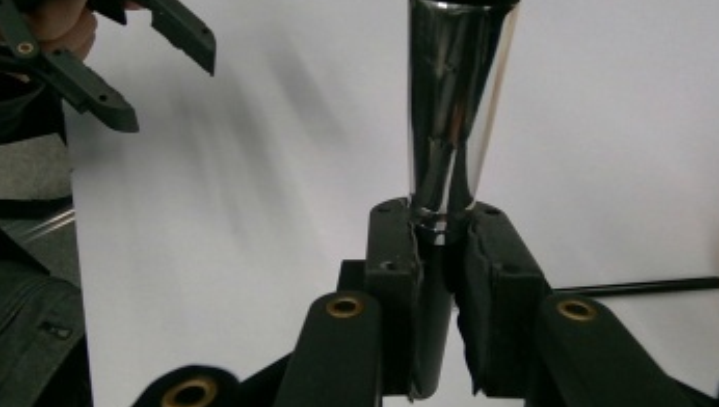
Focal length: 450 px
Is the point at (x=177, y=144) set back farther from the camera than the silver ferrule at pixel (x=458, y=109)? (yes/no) Yes.
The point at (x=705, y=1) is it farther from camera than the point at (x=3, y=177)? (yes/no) No.
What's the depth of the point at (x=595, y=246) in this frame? 8.8 in.
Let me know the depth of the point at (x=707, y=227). 8.4 in.
